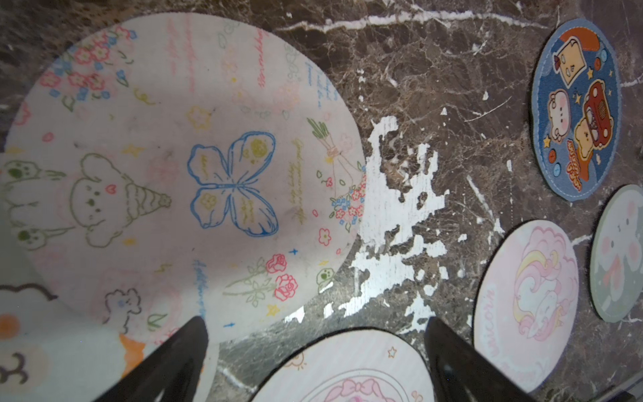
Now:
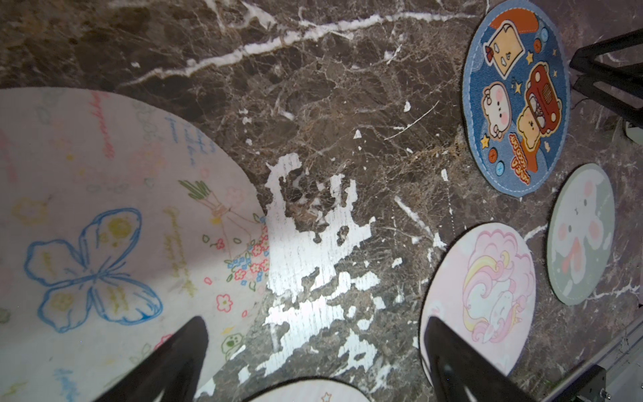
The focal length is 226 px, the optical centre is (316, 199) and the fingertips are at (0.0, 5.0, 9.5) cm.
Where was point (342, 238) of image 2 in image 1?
[421, 203]
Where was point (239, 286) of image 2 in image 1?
[338, 225]
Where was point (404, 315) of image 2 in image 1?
[462, 291]
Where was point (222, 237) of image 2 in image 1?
[332, 176]
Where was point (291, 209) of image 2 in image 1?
[385, 166]
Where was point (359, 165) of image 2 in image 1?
[442, 139]
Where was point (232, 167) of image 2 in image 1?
[347, 116]
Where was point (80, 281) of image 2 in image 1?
[223, 187]
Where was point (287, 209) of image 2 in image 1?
[381, 165]
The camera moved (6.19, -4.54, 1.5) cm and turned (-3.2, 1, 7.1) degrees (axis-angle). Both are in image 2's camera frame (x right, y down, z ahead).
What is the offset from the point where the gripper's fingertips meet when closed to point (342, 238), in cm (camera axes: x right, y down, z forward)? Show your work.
Match in image 1: (421, 203)
Lens distortion: small
Corrected for the turn = (421, 203) rotated by (3.2, -1, -7.1) degrees = (415, 178)
Shift in x = 415 - 342 = 73 px
Pixels from centre = 415 - 316 = 99 px
Depth = (focal length * move right - pixels from centre * move ahead) / shift = (226 * 6.19 - 99 * 1.5) / 73 = (1398.94 - 148.5) / 73 = 1250.44 / 73 = 17.1 cm
Right of the camera ~ 1.9 cm
Down from the camera ~ 2.7 cm
Offset = (right, down, depth) - fingertips = (1.9, 2.7, 17.1) - (0.0, 5.0, 9.5) = (1.9, -2.3, 7.6) cm
Between the fingers? no
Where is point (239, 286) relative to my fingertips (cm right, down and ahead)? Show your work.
Match in image 1: (338, 225)
Lens distortion: small
Corrected for the turn = (338, 225) rotated by (3.2, -1, -7.1) degrees = (336, 210)
Shift in x = 336 - 239 = 97 px
Pixels from centre = 336 - 316 = 20 px
Depth = (focal length * move right - pixels from centre * move ahead) / shift = (226 * 6.19 - 20 * 1.5) / 97 = (1398.94 - 30) / 97 = 1368.94 / 97 = 14.1 cm
Right of the camera ~ -4.8 cm
Down from the camera ~ 5.1 cm
Offset = (right, down, depth) - fingertips = (-4.8, 5.1, 14.1) - (0.0, 5.0, 9.5) = (-4.8, 0.1, 4.6) cm
Between the fingers? no
